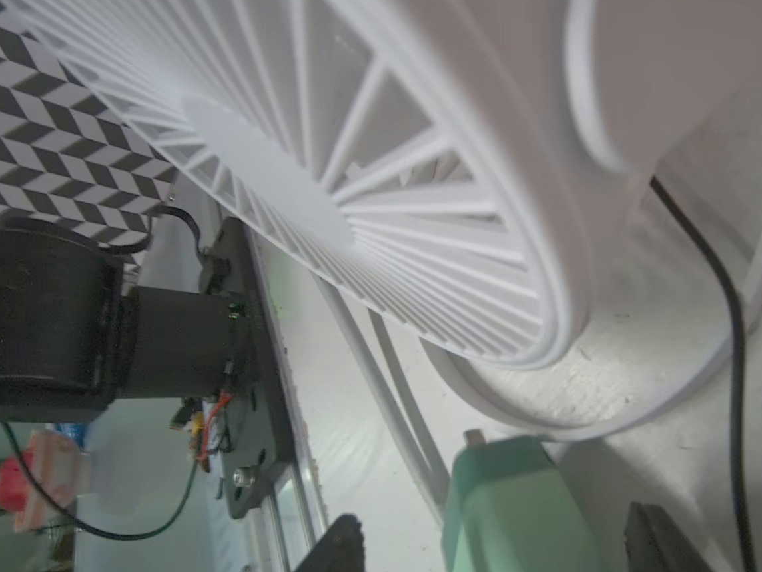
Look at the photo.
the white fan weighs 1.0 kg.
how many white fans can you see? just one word one
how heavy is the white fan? the white fan weighs 1.0 kg.
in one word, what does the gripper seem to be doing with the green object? grasping
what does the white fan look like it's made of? white plastic
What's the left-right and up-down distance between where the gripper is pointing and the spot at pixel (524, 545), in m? Jog 0.013 m to the right and 0.008 m down.
